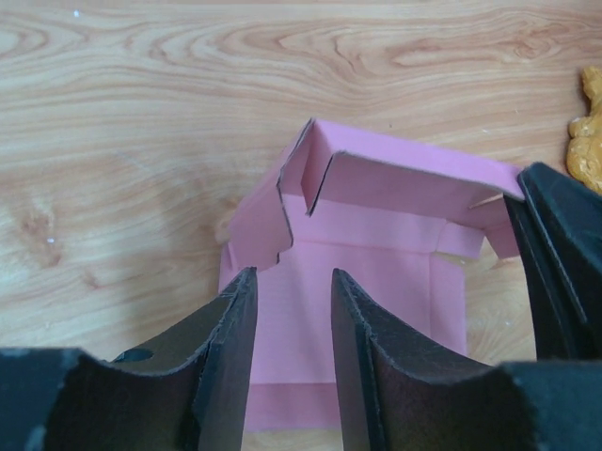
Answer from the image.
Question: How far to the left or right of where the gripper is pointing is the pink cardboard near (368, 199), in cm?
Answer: Right by 4.1 cm.

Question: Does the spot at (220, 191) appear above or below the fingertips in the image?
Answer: Above.

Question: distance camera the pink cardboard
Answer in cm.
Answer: Approximately 23.0 cm.

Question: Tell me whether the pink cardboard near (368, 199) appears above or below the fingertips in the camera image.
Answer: Above.

